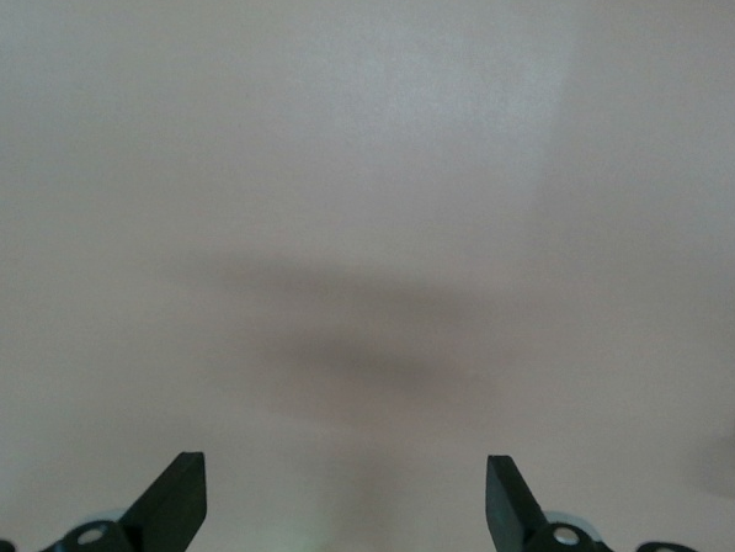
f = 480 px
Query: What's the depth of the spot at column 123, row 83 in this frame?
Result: About 50.0 cm
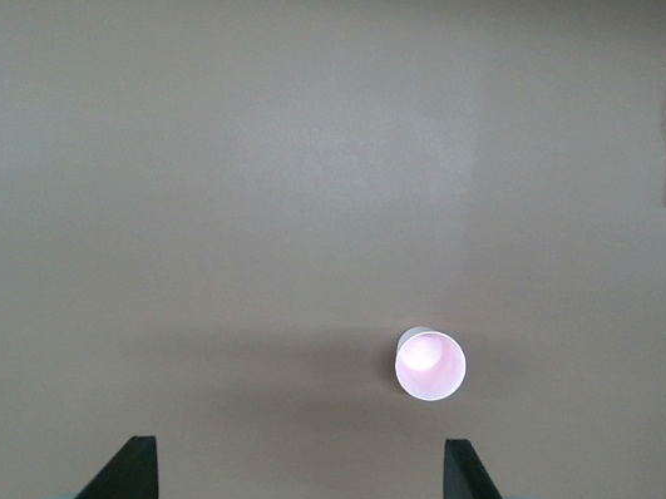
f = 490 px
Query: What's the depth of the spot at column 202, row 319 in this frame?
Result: About 61.0 cm
